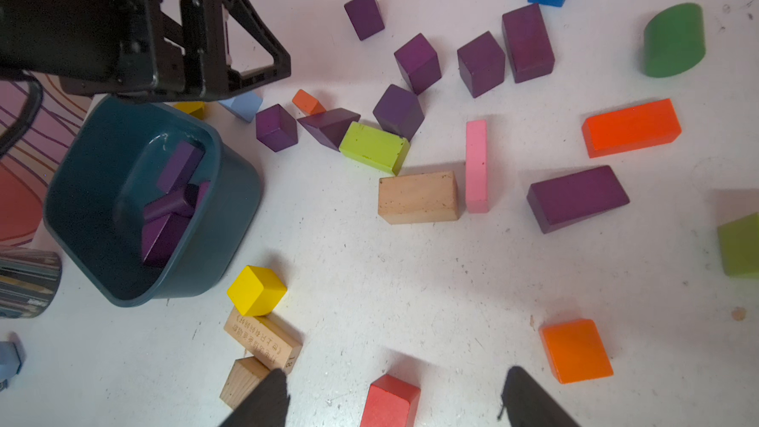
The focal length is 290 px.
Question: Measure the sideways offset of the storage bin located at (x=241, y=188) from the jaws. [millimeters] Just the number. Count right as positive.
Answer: -150

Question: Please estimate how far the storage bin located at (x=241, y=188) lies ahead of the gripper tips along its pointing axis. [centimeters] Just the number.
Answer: 19.6

